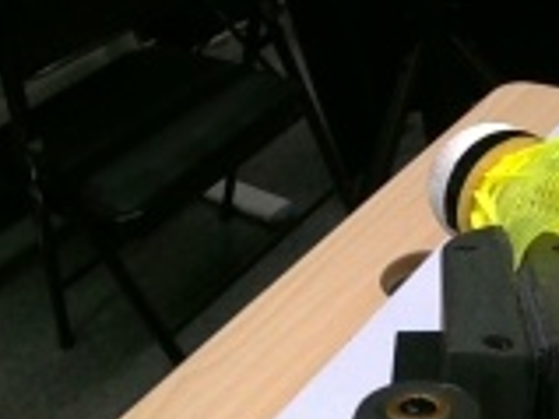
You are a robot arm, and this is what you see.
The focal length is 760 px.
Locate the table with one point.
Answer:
240,399
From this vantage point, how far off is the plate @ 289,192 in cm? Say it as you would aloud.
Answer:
Not in the image
